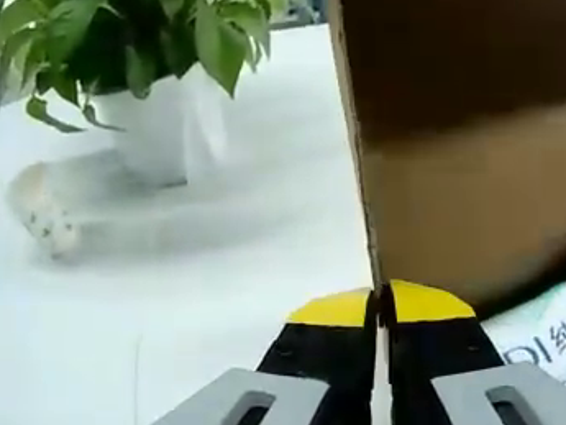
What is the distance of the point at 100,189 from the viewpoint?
412 millimetres

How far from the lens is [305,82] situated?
1.742 ft

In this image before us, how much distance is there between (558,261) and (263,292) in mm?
208

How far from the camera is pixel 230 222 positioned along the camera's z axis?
33.3 cm

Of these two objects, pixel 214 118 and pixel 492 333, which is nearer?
pixel 492 333

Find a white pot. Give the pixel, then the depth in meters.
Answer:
(153, 128), 0.334 meters

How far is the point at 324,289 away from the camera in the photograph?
261mm

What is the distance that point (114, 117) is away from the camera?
0.312 meters

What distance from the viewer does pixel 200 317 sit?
0.263 m

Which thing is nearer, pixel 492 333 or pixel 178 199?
pixel 492 333

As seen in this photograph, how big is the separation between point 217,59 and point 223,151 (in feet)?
0.668

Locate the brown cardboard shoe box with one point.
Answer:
(522, 99)

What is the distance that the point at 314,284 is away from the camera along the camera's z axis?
26.6cm

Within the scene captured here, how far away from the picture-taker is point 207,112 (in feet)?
1.208

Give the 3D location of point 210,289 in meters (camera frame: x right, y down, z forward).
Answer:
(-0.061, 0.065, 0.280)

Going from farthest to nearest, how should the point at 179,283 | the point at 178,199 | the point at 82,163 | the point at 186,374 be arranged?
the point at 82,163 → the point at 178,199 → the point at 179,283 → the point at 186,374

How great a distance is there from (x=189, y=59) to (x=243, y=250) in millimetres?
175

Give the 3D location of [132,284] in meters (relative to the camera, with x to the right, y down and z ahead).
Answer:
(-0.141, 0.071, 0.296)

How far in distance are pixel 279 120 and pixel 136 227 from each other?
9.18 inches

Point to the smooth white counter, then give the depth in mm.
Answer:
(161, 296), 283 mm
